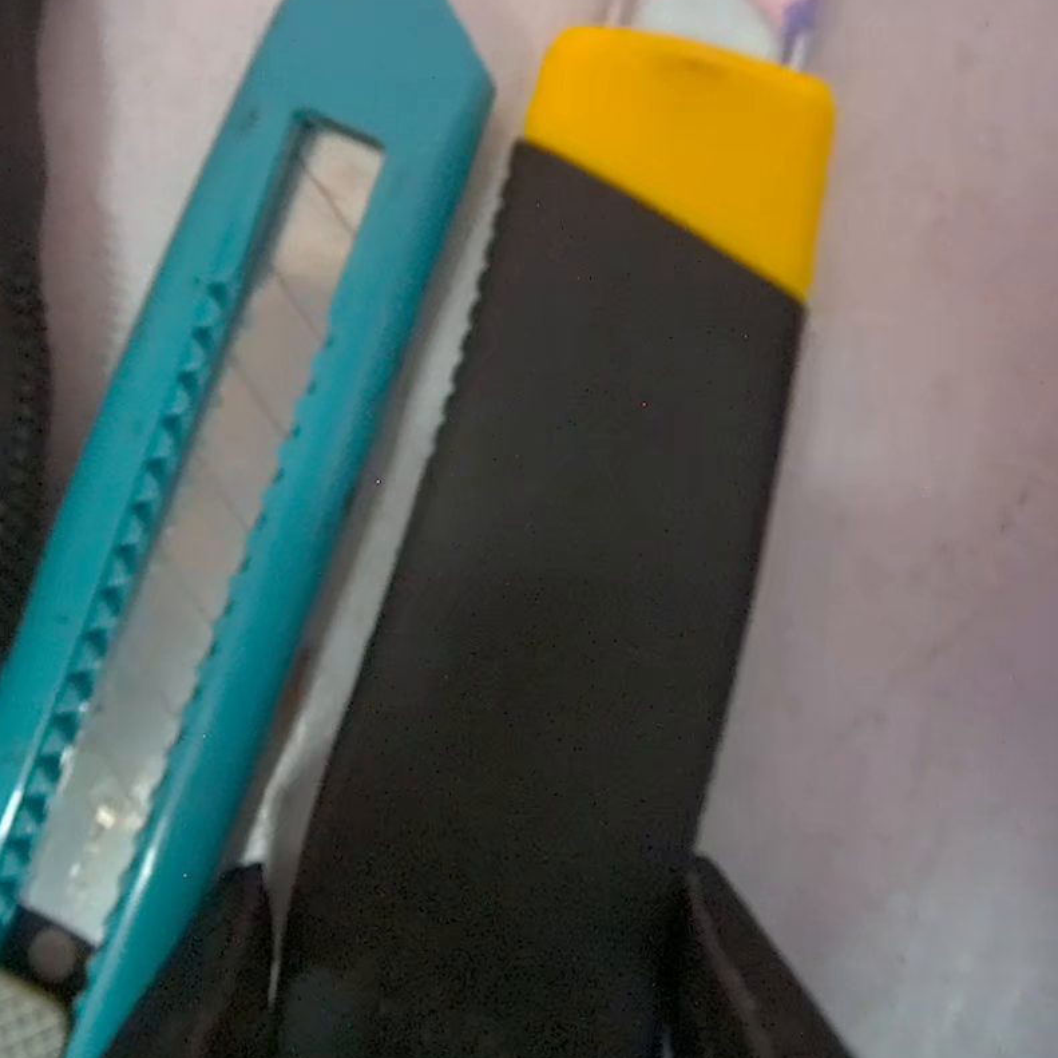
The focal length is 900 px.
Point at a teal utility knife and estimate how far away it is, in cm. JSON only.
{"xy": [8, 961], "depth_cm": 9.3}
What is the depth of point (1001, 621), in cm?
9.3
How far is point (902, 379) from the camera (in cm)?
9.2
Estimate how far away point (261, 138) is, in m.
0.09
